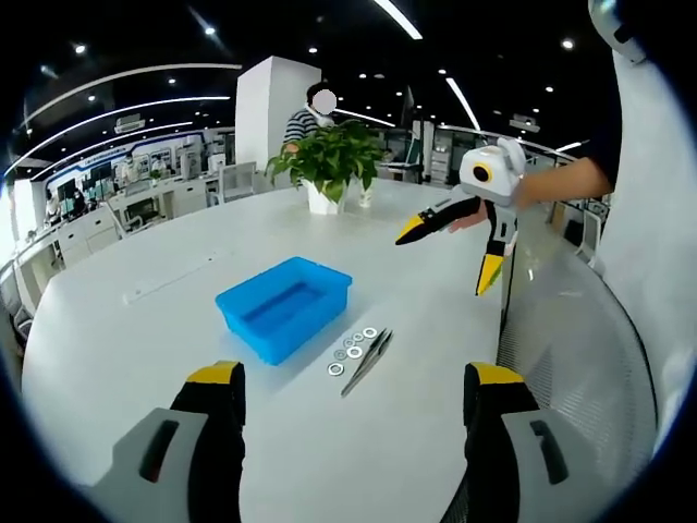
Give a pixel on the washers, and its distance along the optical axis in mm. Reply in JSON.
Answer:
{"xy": [352, 350], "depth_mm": 279}

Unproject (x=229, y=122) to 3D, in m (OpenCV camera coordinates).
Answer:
(-3.039, -3.448, 4.296)

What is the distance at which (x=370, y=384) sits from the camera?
0.234 meters

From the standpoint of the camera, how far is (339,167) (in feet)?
2.227

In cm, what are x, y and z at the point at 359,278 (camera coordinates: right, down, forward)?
(1.4, 3.0, 43.6)

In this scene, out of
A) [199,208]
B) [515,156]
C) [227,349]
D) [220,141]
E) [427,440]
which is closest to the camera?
[427,440]

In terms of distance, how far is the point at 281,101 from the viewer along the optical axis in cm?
265.1

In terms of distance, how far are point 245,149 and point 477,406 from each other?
12.957 feet

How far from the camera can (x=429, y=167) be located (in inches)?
195.22

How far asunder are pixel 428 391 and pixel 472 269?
0.347m

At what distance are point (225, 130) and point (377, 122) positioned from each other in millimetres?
3827

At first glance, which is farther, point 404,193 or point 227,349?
point 404,193

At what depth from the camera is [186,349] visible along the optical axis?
0.793 ft

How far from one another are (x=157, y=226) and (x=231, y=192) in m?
1.781

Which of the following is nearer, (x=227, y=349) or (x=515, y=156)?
(x=515, y=156)

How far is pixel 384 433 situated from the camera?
0.178m

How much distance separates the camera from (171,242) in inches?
22.21

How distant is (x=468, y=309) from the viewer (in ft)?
1.156
